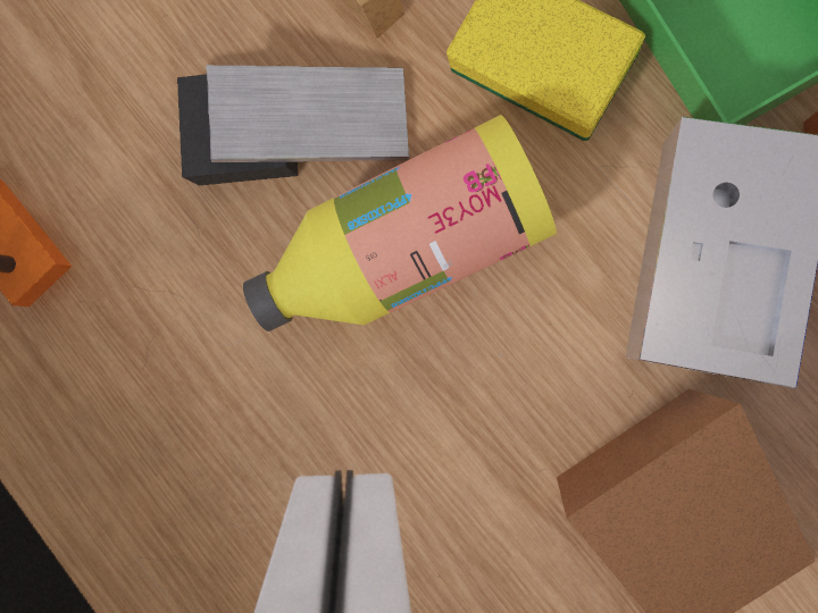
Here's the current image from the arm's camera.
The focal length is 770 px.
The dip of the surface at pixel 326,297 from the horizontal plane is 46°.
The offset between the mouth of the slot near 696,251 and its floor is 4 mm.
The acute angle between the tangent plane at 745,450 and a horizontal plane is 43°.
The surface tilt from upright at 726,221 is 90°.
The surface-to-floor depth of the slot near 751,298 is 8 mm.
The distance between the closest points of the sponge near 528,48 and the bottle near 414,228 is 18 mm.
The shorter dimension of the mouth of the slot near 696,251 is 5 mm.
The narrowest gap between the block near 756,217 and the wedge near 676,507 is 10 mm.
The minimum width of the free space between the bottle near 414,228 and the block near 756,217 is 49 mm.
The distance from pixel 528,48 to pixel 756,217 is 144 mm.
